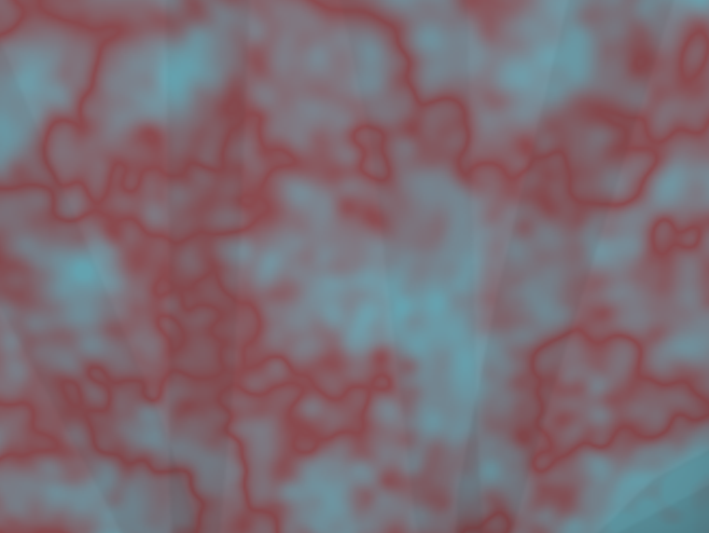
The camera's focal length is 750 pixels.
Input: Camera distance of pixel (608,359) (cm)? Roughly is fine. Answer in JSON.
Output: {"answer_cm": 12}
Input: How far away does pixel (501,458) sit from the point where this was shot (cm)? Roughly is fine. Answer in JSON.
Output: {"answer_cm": 12}
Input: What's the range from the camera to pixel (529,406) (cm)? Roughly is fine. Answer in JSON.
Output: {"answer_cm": 12}
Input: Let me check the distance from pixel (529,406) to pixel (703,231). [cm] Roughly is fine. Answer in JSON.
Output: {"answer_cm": 4}
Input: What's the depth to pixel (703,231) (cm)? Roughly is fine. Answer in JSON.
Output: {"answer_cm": 12}
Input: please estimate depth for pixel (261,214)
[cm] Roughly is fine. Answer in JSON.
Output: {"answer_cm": 12}
